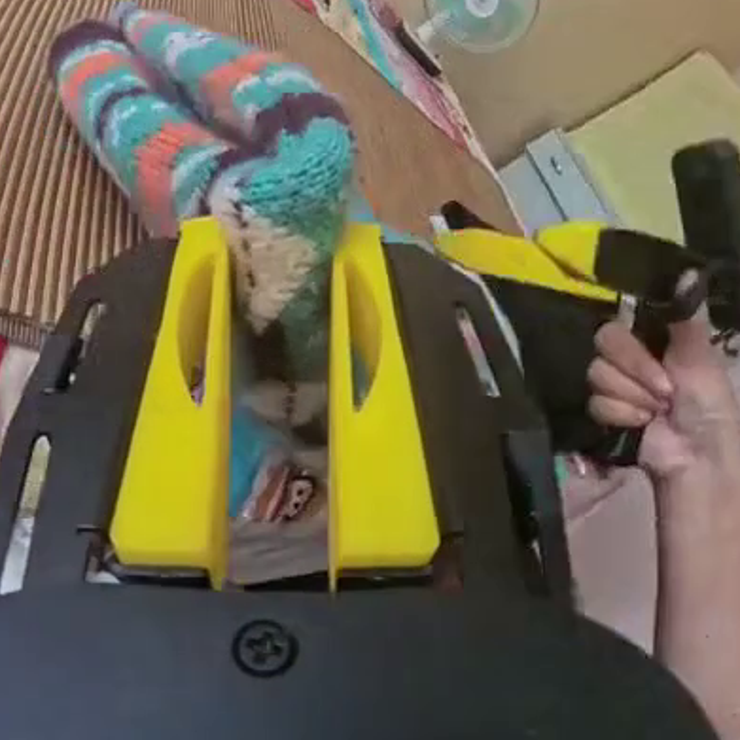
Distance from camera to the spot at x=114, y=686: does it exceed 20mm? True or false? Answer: true
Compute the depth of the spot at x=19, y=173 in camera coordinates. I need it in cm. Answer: 30.5cm
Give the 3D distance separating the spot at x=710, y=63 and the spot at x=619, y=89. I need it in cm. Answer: 60.8cm
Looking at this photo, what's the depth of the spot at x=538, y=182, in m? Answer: 2.688m
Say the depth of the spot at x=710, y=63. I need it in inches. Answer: 95.0in
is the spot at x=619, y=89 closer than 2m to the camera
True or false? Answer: false
